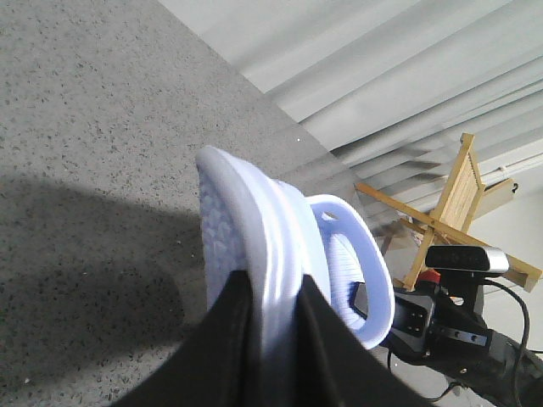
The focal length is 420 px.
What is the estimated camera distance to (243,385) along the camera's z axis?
0.090 metres

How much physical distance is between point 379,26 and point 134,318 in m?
0.505

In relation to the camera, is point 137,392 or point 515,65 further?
point 515,65

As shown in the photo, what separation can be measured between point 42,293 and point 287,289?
0.573 feet

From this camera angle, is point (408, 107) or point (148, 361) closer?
point (148, 361)

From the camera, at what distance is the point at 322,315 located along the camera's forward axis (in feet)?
0.295

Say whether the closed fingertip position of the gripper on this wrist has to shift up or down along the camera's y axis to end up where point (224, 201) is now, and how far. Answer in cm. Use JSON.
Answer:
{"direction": "up", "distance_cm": 2.9}

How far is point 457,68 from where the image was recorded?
2.423ft

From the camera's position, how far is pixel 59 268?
234 mm

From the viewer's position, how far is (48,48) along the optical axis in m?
0.288

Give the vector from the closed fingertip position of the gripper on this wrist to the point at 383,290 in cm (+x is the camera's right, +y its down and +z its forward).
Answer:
(6.6, 2.8, 13.0)

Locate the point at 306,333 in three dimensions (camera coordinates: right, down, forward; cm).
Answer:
(0.7, 3.1, 8.7)

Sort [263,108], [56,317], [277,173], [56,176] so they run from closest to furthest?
1. [56,317]
2. [56,176]
3. [277,173]
4. [263,108]

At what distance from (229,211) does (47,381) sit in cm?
16.0

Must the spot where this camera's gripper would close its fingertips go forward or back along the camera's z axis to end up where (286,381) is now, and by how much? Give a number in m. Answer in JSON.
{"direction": "back", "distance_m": 0.024}

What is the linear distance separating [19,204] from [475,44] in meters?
0.699

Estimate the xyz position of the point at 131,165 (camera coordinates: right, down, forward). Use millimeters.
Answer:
(-107, -16, 318)

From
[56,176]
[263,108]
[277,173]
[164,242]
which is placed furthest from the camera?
[263,108]

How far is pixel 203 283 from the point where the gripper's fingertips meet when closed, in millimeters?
240

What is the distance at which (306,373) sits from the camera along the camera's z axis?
85 mm

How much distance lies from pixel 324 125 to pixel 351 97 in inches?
3.38

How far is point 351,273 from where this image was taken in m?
0.271

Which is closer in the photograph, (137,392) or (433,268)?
(137,392)

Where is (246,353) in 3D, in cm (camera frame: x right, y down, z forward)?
(-0.6, 3.7, 9.2)

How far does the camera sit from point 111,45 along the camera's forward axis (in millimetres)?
353

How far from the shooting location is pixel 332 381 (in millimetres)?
67
